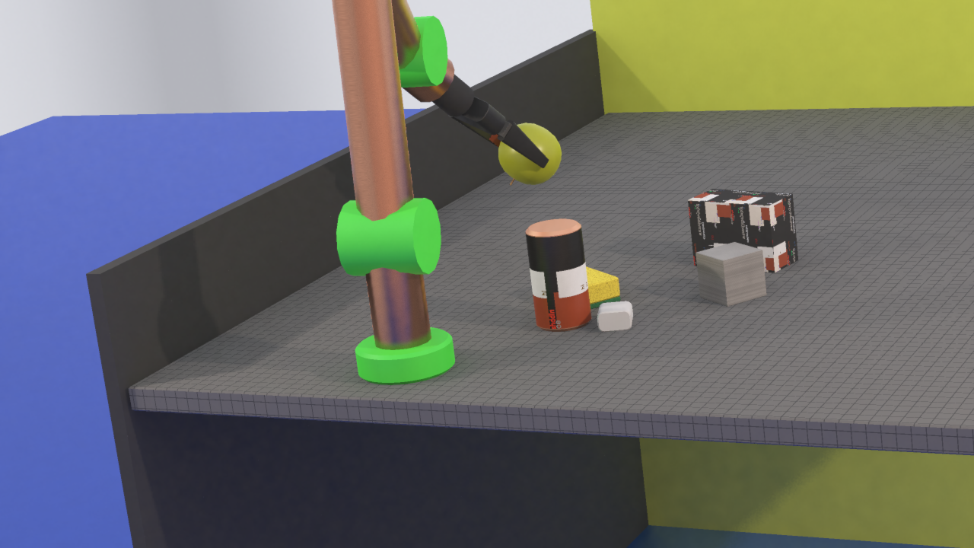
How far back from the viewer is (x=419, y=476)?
3.290 m

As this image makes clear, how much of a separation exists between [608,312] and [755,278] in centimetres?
19.3

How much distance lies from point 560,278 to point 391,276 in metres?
0.223

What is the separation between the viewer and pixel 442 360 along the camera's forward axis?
8.333 feet

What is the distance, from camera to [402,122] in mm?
2498

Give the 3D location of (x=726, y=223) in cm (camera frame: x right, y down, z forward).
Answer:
(29.8, -6.3, 280.6)

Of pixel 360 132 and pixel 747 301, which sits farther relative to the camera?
pixel 747 301

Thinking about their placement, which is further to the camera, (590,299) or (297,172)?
(297,172)

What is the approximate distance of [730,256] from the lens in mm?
2665

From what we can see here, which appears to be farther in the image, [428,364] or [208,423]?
[208,423]

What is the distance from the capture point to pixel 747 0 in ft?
12.058

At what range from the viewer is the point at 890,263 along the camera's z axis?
9.059 ft

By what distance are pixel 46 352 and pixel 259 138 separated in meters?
2.432

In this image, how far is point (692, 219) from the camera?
111.67 inches

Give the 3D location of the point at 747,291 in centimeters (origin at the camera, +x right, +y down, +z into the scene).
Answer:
(31.0, 2.1, 267.9)

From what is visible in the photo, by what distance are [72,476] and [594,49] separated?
1577 mm

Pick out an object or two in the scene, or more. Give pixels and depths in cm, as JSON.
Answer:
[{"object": "block", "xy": [731, 274], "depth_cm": 266.3}, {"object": "can", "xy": [558, 275], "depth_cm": 262.9}]

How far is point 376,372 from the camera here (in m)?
2.532
